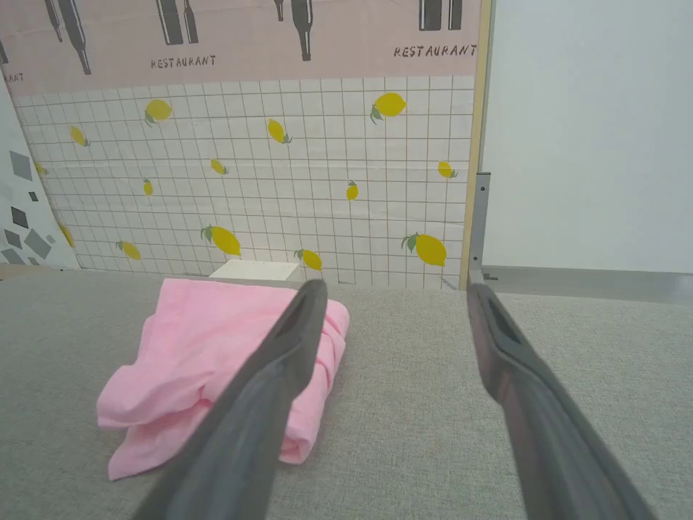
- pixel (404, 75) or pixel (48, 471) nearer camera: pixel (48, 471)
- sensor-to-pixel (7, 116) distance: 109.2cm
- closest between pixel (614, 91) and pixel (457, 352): pixel (457, 352)
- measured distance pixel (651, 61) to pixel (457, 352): 94.8cm
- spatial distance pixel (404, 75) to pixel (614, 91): 53.3cm
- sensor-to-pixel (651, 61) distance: 75.8cm
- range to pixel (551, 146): 89.8cm
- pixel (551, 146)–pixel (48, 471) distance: 108.5cm
